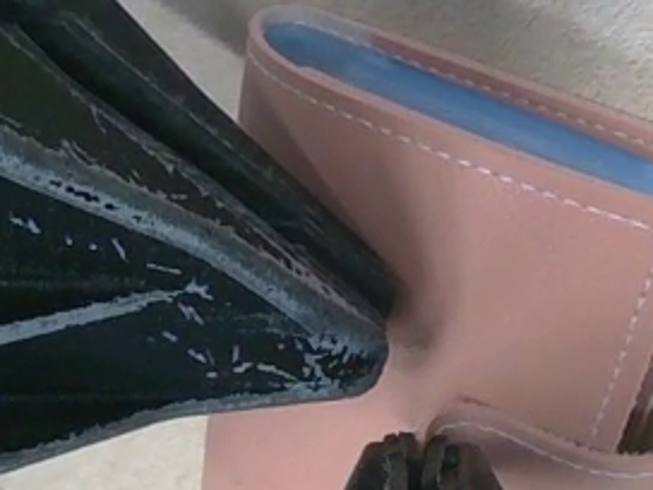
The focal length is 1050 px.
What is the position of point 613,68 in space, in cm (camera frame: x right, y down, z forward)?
(4.1, -2.5, 14.6)

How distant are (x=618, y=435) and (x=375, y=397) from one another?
39 millimetres

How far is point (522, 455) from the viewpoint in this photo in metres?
0.149

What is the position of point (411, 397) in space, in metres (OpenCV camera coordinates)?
(0.013, 0.023, 0.159)

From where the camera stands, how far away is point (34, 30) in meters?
0.109

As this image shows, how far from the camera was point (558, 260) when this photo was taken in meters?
0.136

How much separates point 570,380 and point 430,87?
46 mm

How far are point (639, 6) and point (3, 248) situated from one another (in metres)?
0.088

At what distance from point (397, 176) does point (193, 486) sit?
0.392 feet

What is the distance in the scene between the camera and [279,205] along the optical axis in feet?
0.434

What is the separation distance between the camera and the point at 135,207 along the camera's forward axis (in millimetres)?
107

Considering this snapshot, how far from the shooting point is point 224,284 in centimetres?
12.6

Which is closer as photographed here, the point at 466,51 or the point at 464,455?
the point at 464,455

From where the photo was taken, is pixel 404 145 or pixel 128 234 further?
pixel 404 145

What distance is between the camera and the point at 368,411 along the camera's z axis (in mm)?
165

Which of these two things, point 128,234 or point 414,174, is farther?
point 414,174

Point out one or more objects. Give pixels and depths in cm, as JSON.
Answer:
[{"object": "reddish-brown card holder", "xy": [534, 294], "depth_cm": 14.0}]

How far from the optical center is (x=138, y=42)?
12.2 centimetres
